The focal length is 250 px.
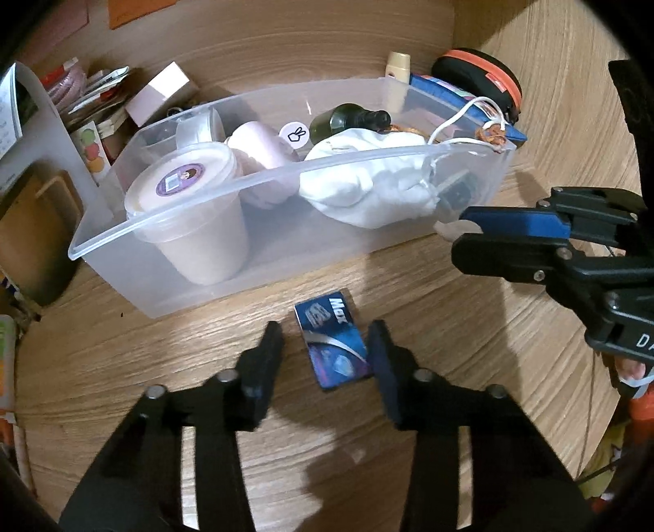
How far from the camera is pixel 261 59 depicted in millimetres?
236

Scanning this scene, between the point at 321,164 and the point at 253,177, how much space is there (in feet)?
0.086

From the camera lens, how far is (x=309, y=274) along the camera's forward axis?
15.3 cm

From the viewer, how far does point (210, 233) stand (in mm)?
100

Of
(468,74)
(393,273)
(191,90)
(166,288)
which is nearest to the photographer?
(166,288)

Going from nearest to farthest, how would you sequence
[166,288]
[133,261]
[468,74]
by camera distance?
[133,261] < [166,288] < [468,74]

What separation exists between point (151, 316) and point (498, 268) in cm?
18.7

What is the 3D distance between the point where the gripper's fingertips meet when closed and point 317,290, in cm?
2.6

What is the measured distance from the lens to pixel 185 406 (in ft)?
0.212

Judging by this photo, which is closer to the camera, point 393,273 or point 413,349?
point 413,349

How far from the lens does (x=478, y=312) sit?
134 millimetres

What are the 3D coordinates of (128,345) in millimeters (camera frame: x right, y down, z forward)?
(-128, 51, 118)

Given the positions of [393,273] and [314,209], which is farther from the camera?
[393,273]

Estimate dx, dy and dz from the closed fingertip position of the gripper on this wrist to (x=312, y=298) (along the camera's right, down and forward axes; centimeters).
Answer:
(-0.8, -1.6, 1.2)

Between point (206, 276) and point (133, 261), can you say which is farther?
point (206, 276)

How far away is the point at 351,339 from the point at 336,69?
35.9 centimetres

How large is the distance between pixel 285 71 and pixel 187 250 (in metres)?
0.300

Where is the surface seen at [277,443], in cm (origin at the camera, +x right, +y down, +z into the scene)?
(-2.3, 8.3, 9.4)

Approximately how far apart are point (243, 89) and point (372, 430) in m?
0.372

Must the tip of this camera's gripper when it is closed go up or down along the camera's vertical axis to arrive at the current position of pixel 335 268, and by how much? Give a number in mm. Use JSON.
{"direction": "up", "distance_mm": 33}

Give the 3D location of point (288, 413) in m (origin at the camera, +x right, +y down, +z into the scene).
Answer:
(-0.018, 0.070, 0.104)

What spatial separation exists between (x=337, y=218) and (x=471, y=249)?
0.065 m

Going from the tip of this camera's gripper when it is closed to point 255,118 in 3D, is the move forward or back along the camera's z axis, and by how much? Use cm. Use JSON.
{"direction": "forward", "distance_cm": 6.8}

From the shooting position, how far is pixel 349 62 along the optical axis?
280 millimetres

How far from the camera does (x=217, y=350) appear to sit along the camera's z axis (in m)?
0.122

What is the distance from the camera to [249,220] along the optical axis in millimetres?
103

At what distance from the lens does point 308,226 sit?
0.121m
